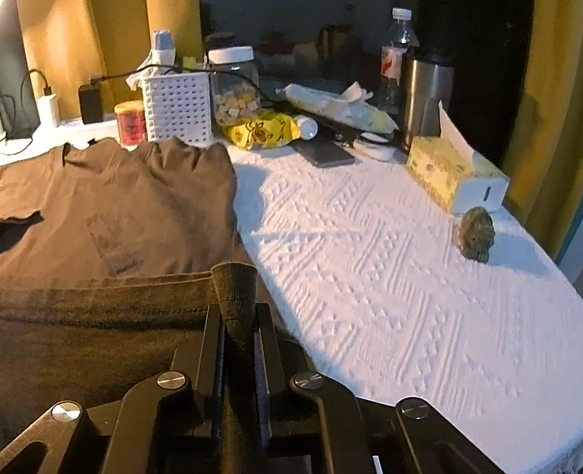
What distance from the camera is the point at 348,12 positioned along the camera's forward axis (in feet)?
2.329

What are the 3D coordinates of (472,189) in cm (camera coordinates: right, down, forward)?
(21.3, -5.2, 36.1)

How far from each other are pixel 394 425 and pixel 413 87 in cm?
49.6

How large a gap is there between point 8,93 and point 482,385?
30.91 inches

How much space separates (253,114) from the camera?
476mm

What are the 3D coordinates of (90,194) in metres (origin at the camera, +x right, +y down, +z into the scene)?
(-0.234, -0.049, 0.353)

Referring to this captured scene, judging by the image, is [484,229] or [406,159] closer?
[484,229]

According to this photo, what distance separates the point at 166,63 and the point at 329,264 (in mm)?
376

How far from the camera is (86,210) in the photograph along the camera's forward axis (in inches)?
12.85

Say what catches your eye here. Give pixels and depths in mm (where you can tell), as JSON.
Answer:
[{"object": "tissue box", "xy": [453, 173], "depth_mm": 363}, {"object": "steel tumbler", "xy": [425, 98], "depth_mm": 452}, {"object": "small dark figurine", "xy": [478, 233], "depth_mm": 302}, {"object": "red tin", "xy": [130, 122], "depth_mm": 460}, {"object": "yellow packet", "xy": [260, 132], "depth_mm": 463}, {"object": "clear jar", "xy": [235, 93]}]

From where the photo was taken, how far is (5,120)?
46.4 cm

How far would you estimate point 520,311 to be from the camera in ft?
0.869

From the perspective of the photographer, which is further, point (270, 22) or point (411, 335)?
point (270, 22)

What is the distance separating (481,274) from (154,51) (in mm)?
507

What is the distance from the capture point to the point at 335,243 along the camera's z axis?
326mm

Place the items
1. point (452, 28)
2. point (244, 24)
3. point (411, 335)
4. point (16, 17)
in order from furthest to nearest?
point (452, 28) > point (244, 24) > point (16, 17) > point (411, 335)

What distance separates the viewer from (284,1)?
2.113 feet

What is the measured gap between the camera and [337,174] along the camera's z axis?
1.429 feet
